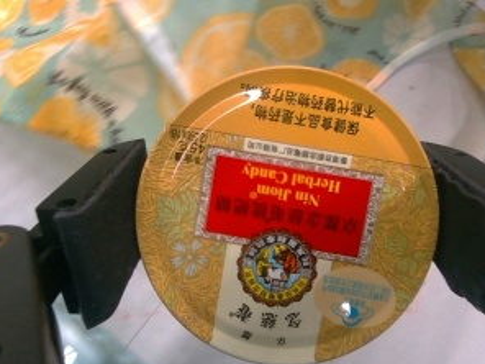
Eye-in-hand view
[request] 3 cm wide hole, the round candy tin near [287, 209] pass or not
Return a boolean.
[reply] false
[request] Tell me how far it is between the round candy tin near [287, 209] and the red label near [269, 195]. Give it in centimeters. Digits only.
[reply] 0.5
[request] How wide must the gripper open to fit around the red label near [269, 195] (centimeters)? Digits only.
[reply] 1.3
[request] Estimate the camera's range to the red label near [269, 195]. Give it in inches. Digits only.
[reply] 3.0
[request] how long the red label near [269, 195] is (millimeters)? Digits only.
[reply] 33
